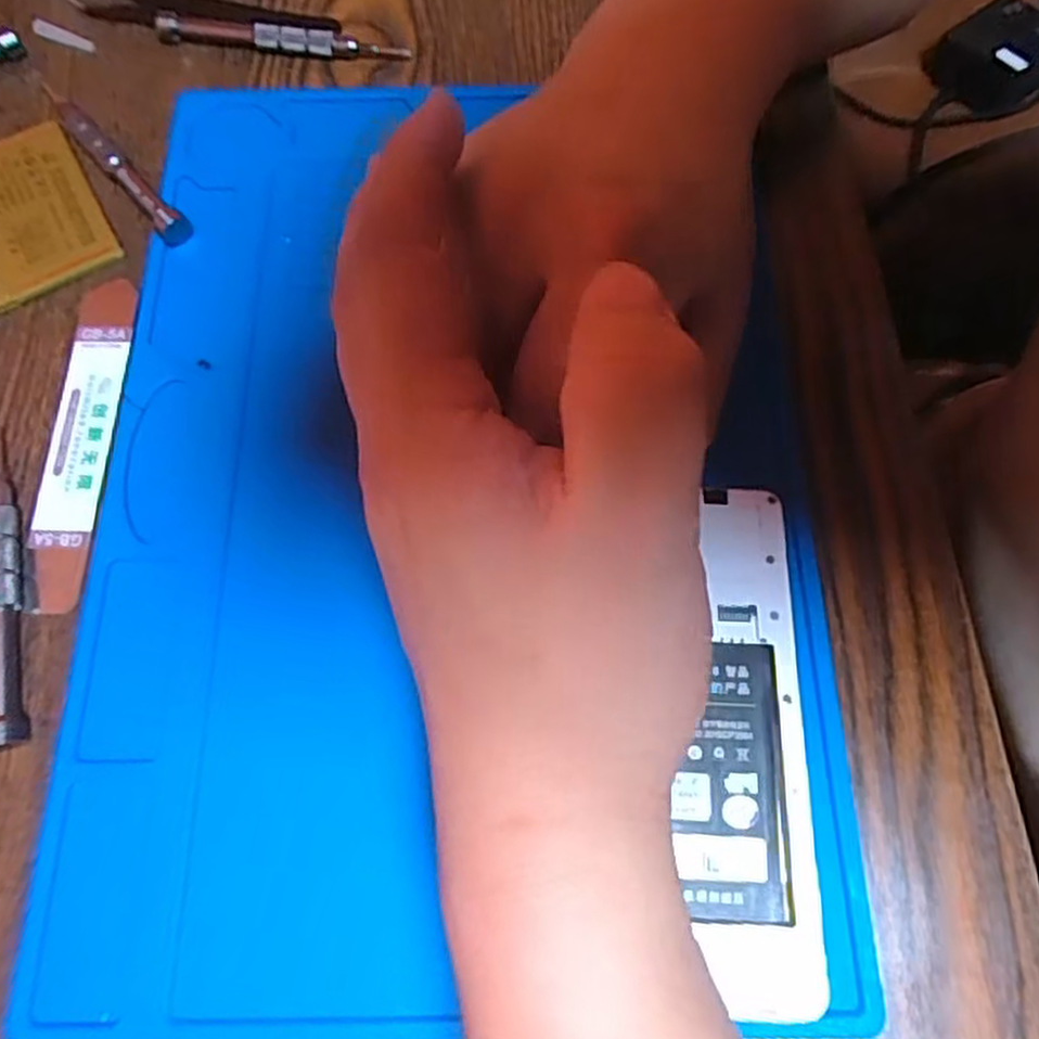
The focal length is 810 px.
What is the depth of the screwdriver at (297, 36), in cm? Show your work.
Edge pixels: (152, 25), (412, 54)
Actual span parallel to the image plane ~ 10.9 cm
Span in the image = sqrt((412 - 152)**2 + (54 - 25)**2) = 262 px
Distance = focal length * actual span / span in the image = 810 * 10.9 / 262 = 33.7 cm
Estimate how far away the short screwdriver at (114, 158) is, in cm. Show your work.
Edge pixels: (41, 84), (188, 240)
Actual span parallel to the image plane ~ 8.3 cm
Span in the image = sqrt((188 - 41)**2 + (240 - 84)**2) = 214 px
Distance = focal length * actual span / span in the image = 810 * 8.3 / 214 = 31.4 cm
